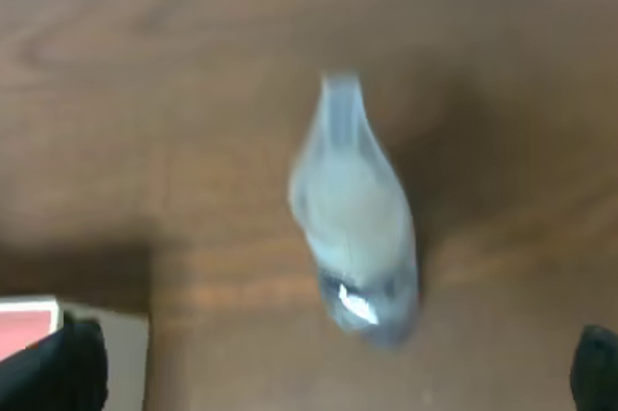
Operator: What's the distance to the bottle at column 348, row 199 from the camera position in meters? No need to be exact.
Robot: 0.17 m
